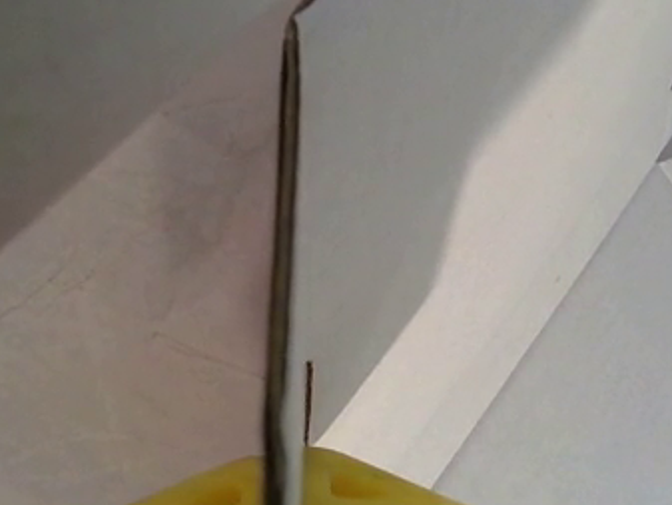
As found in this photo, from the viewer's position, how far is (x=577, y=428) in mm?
253

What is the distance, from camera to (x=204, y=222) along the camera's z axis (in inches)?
8.88

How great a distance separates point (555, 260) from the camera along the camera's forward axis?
0.879 feet

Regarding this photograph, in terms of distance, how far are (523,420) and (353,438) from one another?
2.34 inches

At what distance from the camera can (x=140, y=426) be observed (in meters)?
0.200

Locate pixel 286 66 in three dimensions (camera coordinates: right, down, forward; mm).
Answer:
(-16, -61, 253)

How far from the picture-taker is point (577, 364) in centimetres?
26.2

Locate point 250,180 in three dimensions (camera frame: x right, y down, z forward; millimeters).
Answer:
(-26, -22, 236)

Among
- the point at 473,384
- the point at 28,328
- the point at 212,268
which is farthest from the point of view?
the point at 473,384

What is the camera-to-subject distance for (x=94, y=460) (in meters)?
0.193

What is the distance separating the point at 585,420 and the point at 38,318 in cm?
16.8

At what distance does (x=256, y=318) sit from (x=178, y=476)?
47 millimetres

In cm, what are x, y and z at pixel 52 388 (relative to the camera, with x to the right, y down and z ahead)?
(-7.1, 3.4, 19.4)

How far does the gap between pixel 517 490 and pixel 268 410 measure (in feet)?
0.259

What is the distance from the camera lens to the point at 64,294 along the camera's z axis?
0.203 meters

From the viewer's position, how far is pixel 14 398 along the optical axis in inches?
7.48

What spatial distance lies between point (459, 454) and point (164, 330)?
0.093m

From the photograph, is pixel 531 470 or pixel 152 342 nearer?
pixel 152 342

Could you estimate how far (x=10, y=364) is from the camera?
19.2cm

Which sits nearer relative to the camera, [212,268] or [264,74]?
[212,268]

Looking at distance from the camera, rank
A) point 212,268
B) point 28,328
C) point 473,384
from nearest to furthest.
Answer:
point 28,328, point 212,268, point 473,384

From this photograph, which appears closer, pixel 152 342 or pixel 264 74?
pixel 152 342

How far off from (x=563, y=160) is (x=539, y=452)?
0.094 m
